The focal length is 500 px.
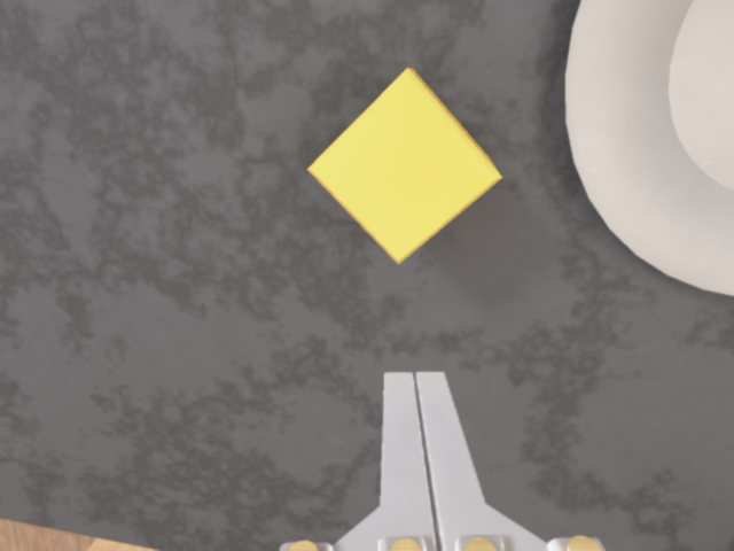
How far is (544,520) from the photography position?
0.32 meters

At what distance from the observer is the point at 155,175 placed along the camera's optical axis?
26.1cm

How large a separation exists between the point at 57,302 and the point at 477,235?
24.9cm

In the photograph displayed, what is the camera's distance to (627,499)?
0.30 meters

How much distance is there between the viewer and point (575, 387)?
0.918ft

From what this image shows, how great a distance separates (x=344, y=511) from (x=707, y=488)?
0.22 metres

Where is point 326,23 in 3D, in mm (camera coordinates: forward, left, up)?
(224, 18, 114)

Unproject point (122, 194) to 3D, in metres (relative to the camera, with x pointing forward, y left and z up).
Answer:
(0.268, 0.132, 0.043)

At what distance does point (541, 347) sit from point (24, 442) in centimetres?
35.1

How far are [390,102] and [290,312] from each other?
0.14 m

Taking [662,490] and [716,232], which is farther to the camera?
[662,490]

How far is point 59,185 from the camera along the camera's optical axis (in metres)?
0.27

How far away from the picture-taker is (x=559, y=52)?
8.58 inches

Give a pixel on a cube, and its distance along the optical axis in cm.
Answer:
(405,167), 19.1 cm

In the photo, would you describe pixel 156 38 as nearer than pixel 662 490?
Yes

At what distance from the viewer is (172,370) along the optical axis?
308 mm

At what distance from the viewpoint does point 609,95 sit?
0.694 ft

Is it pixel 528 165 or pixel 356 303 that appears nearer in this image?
pixel 528 165
